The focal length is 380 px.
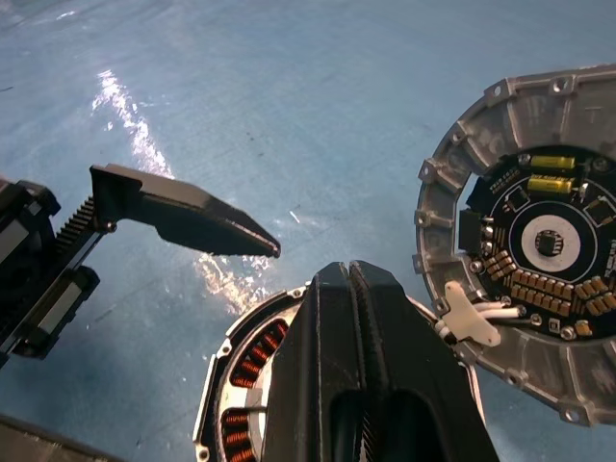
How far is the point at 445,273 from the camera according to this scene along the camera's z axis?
137 mm

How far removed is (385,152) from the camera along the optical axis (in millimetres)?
252

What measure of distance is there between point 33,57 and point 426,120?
40.3cm

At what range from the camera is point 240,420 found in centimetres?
13.7

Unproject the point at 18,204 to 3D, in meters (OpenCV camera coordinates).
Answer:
(-0.091, -0.008, 0.121)

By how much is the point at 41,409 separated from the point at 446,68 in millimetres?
342

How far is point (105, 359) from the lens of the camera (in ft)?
0.597

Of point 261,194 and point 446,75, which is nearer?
point 261,194

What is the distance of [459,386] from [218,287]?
0.157 metres

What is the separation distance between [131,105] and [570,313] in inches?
12.93

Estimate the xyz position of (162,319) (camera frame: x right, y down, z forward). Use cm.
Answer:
(-7.2, 4.5, 19.3)

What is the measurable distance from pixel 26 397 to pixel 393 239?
19.5 cm

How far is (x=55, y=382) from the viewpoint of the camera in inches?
6.97

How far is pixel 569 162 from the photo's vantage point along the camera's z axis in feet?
0.326

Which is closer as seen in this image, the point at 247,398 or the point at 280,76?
the point at 247,398

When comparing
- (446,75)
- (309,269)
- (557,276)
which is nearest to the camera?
(557,276)

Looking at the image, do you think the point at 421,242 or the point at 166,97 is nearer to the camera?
the point at 421,242

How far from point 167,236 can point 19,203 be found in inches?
1.97

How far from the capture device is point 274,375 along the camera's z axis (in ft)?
0.222

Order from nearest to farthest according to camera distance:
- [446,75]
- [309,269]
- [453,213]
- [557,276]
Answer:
[557,276]
[453,213]
[309,269]
[446,75]

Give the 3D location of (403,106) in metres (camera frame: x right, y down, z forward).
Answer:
(0.074, -0.092, 0.280)

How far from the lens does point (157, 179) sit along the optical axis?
0.145 meters

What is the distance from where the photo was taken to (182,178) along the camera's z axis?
256mm
